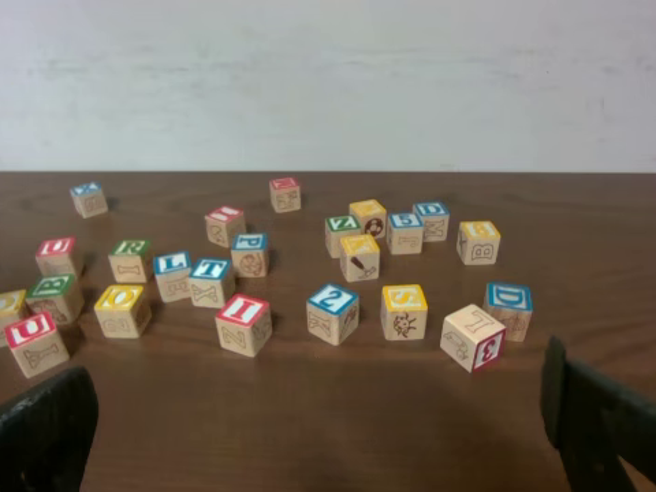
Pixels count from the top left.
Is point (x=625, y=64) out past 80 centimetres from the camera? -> No.
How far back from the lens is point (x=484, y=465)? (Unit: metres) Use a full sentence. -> The depth of point (x=484, y=465) is 0.252 metres.
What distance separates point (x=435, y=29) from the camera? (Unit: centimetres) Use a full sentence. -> Looking through the camera, point (x=435, y=29) is about 51.7 centimetres away.
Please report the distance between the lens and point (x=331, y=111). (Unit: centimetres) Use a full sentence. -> The distance between the lens and point (x=331, y=111) is 57.7 centimetres.
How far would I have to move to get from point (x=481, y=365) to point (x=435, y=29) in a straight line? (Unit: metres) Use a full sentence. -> The estimated distance from point (x=435, y=29) to point (x=481, y=365) is 0.394 metres.
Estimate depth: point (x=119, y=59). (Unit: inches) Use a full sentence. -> The estimated depth of point (x=119, y=59) from the camera is 22.0 inches.
